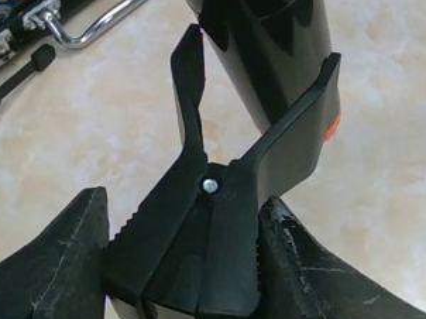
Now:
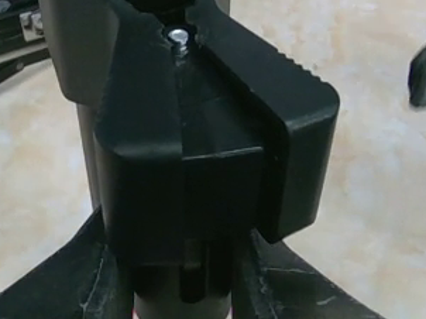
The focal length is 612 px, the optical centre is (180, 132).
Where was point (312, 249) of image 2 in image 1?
[326, 202]
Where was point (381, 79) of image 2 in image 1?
[342, 11]
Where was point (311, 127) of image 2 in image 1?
moved
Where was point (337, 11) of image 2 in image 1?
out of view
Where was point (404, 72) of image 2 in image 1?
out of view
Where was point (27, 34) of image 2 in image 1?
out of view
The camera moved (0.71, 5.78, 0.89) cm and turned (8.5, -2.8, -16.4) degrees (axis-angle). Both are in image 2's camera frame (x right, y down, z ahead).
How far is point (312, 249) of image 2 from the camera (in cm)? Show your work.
Match in image 1: (326, 202)
Lens distortion: small
Without the rotation = (326, 202) rotated by (-8.5, 2.8, 16.4) degrees = (323, 342)
Shift in y = 342 - 249 = 93 px
Pixels from centre = 342 - 132 = 210 px
Depth = (focal length * move down - pixels from centre * move ahead) / shift = (612 * 5.78 - 210 * 0.89) / 93 = (3537.36 - 186.9) / 93 = 3350.46 / 93 = 36.0 cm
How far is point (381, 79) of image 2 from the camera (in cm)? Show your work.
Match in image 1: (342, 11)
Lens distortion: small
Without the rotation = (342, 11) rotated by (-8.5, 2.8, 16.4) degrees = (387, 156)
Shift in y = 156 - 79 = 77 px
Pixels from centre = 156 - 132 = 24 px
Depth = (focal length * move down - pixels from centre * move ahead) / shift = (612 * 5.78 - 24 * 0.89) / 77 = (3537.36 - 21.36) / 77 = 3516 / 77 = 45.7 cm
